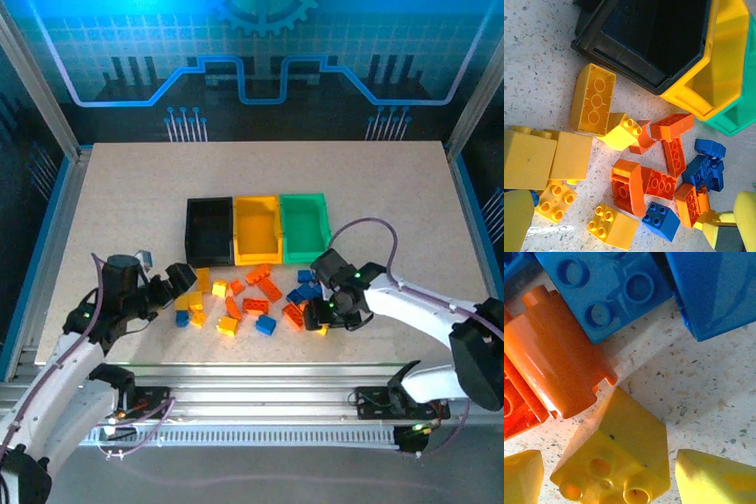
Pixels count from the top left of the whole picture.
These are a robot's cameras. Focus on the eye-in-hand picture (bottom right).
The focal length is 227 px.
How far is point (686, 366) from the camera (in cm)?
9.7
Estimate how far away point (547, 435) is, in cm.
12.6
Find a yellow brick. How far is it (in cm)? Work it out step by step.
Location: (613, 465)
Edge pixels: (587, 440), (662, 494)
Span in pixels = sqrt((662 - 587)^2 + (494 - 440)^2) = 92 px
True span ≈ 3.1 cm
Depth = focal length * true span / span in pixels = 227 * 3.1 / 92 = 7.6 cm
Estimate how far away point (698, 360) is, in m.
0.095
